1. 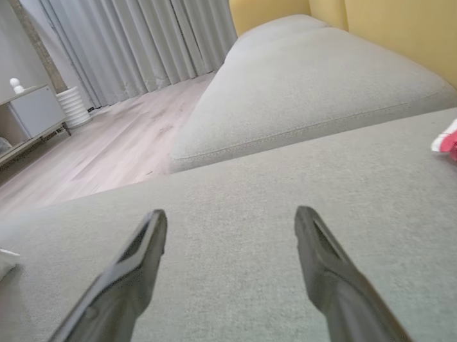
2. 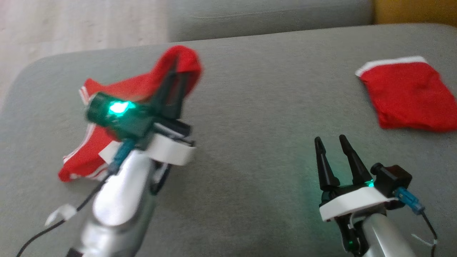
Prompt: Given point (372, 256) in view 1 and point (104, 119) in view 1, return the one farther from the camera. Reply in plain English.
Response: It would be point (104, 119) in view 1.

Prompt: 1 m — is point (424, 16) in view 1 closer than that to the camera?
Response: yes

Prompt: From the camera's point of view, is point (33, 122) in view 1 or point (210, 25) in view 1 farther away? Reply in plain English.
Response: Point (210, 25) in view 1 is farther.

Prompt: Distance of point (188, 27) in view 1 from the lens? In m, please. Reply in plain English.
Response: Approximately 3.52 m.

